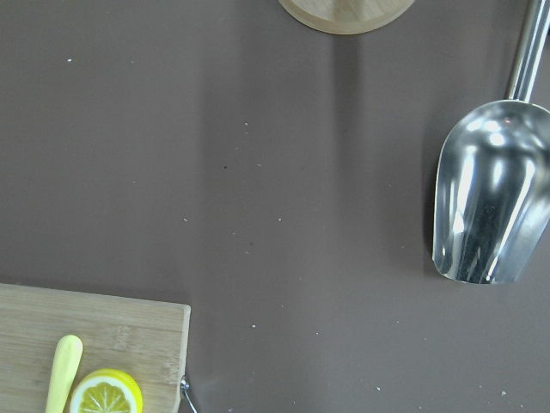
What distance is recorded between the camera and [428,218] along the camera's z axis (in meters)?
0.346

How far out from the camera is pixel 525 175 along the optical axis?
316 mm

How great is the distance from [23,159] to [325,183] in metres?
0.286

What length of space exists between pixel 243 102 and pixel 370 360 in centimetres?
25.4

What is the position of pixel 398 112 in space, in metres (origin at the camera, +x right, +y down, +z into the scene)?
(0.109, -0.083, 0.354)

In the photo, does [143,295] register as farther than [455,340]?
Yes

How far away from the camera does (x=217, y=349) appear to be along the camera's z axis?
35.1 cm

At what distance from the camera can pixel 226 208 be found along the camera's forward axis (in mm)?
360

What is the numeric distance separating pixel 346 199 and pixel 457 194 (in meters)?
0.090

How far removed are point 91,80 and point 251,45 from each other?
156 mm

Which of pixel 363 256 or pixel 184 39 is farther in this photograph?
pixel 184 39

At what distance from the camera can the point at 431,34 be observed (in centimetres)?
35.7

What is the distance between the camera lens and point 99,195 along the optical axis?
1.211 feet

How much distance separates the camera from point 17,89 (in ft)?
1.255

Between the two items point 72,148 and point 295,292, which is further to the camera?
point 72,148

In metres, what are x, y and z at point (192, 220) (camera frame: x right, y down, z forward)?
(-0.076, 0.014, 0.361)

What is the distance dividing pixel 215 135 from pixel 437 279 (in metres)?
0.234

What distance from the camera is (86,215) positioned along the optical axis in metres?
0.369

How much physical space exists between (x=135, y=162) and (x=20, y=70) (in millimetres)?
149

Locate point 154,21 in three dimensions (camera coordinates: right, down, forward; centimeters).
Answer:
(-11.6, -17.5, 37.7)

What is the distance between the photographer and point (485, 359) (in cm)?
33.4
